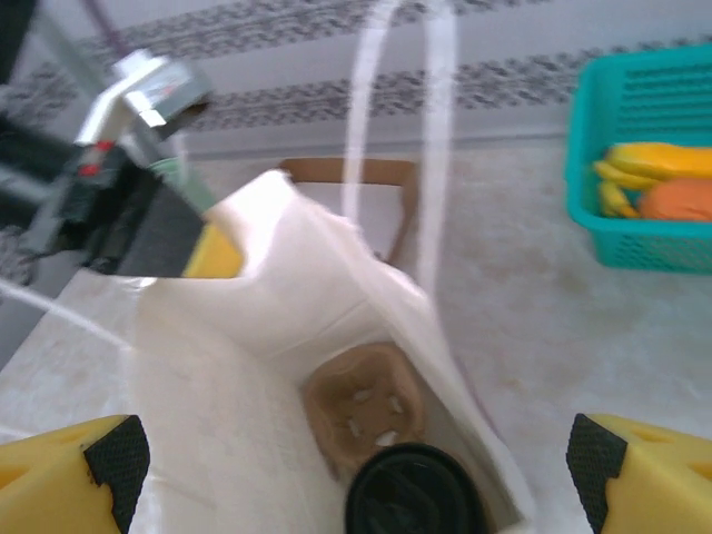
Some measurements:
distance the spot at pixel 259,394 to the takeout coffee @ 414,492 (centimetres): 13.8
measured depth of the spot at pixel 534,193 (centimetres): 54.6
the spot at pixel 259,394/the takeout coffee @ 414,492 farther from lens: spot at pixel 259,394
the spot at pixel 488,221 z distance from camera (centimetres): 54.1
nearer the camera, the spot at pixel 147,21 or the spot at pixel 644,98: spot at pixel 644,98
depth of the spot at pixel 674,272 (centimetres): 42.7
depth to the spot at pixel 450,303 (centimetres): 49.0
